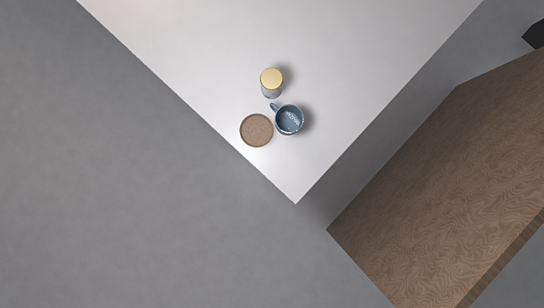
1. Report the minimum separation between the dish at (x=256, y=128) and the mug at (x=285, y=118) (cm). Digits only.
0.6
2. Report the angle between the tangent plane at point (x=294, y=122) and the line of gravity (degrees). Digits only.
90
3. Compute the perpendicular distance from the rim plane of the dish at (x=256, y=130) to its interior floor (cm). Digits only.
1.3
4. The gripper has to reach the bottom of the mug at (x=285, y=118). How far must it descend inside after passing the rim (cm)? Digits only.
9.5
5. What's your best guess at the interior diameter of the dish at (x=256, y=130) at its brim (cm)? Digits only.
10.0
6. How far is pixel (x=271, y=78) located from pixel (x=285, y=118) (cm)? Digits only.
15.4
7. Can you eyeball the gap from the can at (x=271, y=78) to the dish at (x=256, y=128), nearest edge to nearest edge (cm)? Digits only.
5.3
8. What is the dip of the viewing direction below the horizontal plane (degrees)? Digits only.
87
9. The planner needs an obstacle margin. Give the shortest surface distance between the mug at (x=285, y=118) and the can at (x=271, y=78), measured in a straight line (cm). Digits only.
2.2
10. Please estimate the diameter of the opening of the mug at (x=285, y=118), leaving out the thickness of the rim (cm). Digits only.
7.6
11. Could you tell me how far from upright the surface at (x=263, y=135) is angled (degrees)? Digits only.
90
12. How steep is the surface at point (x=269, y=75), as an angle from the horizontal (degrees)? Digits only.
0
